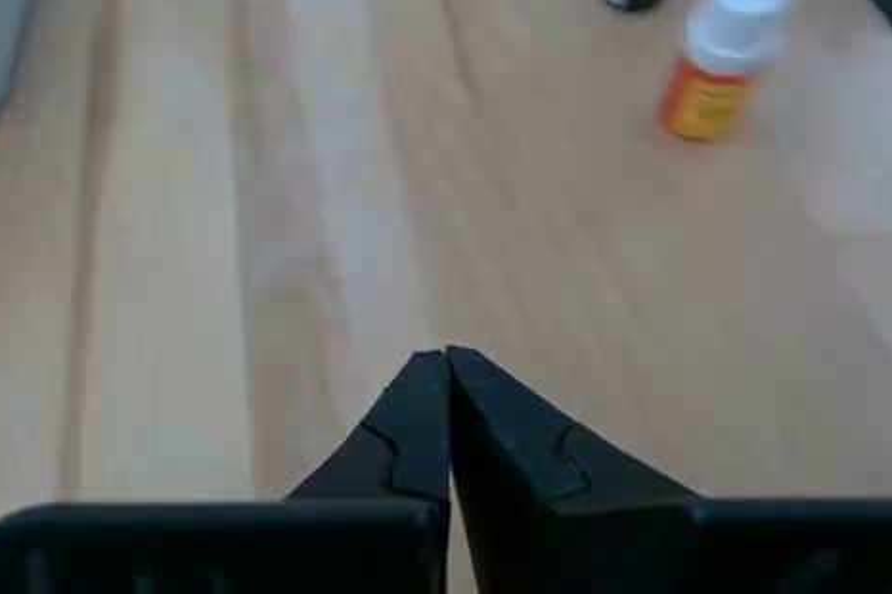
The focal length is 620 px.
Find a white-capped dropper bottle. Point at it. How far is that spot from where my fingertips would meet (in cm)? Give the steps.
Where the fingertips would meet: pixel (439, 364), depth ≈ 11.0 cm
White-capped dropper bottle: pixel (735, 22), depth ≈ 12.5 cm
Forward = object depth − fingertip depth = 12.5 − 11.0 = 1.5 cm
Right of the fingertips ≈ 6.2 cm
Down from the fingertips ≈ -6.7 cm
Distance = √(forward² + right² + down²) = √(1.5² + 6.2² + (-6.7)²) = 9.3 cm
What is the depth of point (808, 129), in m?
0.151
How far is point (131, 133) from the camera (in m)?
0.183
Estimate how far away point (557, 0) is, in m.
0.182
